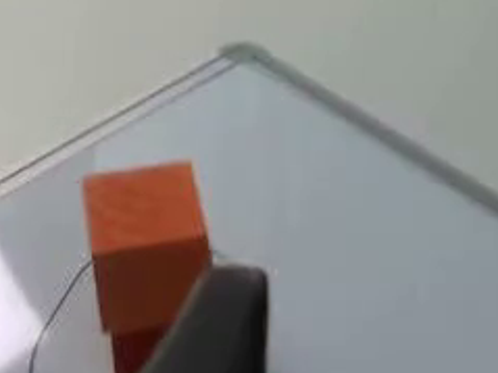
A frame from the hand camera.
Operator: I need the width of the orange cube at pixel (x=142, y=213). In cm, please. Digits only.
Robot: 4.8
Operator: How long is the orange cube at pixel (x=142, y=213) in reality in cm? Digits only.
Robot: 6.8
Operator: How far is the orange cube at pixel (x=142, y=213) from me, looking through this camera in cm? Digits only.
Robot: 53.9
